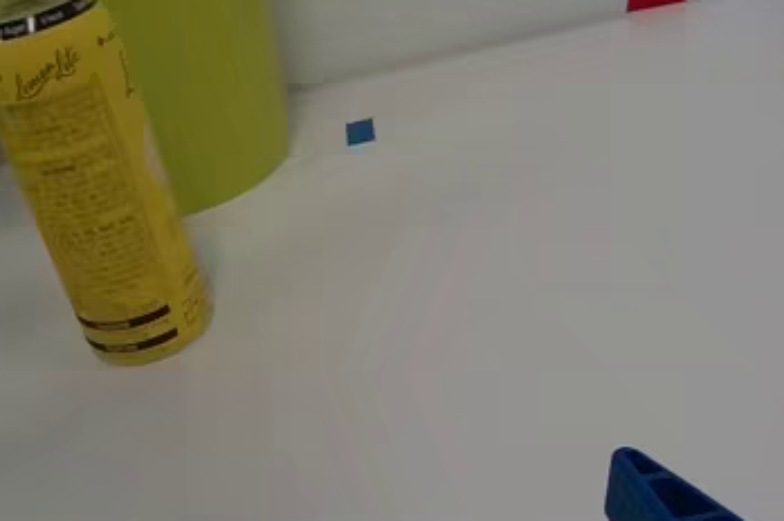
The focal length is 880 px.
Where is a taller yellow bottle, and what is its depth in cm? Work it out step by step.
Location: (61, 88)
Edge pixels: (12, 162), (142, 106)
Size in the image = √((142 - 12)² + (162 - 106)²) = 142 px
Physical size ≈ 6.0 cm
Distance from the camera = focal length · physical size / size in the image = 880 · 6.0 / 142 = 37.2 cm
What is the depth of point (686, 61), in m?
0.571
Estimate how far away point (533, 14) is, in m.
0.666
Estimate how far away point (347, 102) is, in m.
0.646
